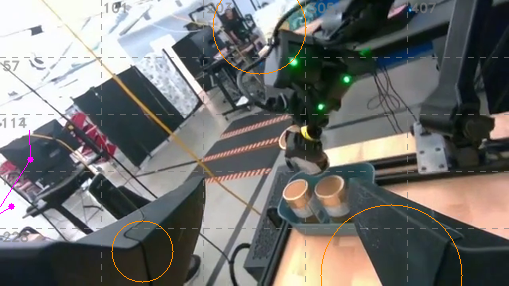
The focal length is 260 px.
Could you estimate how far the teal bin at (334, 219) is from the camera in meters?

roughly 0.50 metres

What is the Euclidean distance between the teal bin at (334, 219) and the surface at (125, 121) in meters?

roughly 4.92 metres

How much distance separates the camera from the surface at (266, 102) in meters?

roughly 0.40 metres

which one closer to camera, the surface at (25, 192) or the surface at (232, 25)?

the surface at (25, 192)

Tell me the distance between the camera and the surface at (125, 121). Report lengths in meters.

roughly 4.68 metres

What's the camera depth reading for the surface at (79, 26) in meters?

roughly 4.21 metres

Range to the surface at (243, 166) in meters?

roughly 2.80 metres

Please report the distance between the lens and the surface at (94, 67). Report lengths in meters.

roughly 4.43 metres

